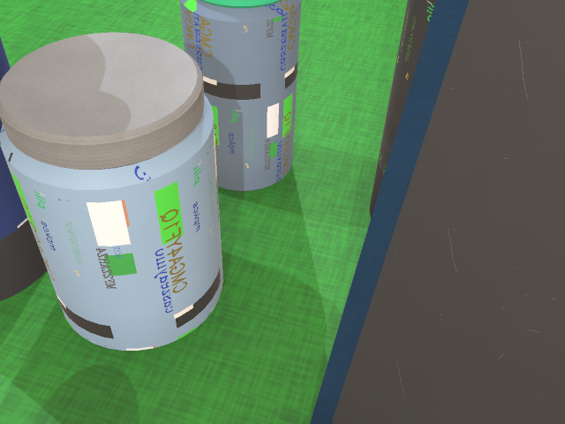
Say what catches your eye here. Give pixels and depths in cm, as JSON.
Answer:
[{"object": "jar", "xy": [118, 184], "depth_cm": 21.7}]

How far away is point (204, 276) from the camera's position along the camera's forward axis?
0.28 metres

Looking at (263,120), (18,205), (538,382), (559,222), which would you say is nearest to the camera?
(559,222)

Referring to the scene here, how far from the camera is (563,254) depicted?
0.17 metres

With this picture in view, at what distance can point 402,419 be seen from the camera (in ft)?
0.75

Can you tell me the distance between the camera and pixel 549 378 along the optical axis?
0.19 metres

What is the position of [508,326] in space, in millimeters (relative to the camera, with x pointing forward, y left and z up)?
(191, -72, -37)

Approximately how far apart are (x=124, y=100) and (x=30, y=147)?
0.123 ft

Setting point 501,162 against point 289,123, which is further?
point 289,123

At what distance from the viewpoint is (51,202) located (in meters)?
0.22

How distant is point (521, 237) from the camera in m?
0.18

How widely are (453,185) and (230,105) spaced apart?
17.5 cm

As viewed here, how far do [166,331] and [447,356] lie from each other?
0.14m

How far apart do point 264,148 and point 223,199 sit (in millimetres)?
45

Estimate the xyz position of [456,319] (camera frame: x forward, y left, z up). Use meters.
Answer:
(0.200, -0.058, -0.036)

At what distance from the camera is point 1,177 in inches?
10.89

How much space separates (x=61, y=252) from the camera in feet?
0.81

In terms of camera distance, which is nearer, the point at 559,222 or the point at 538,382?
the point at 559,222
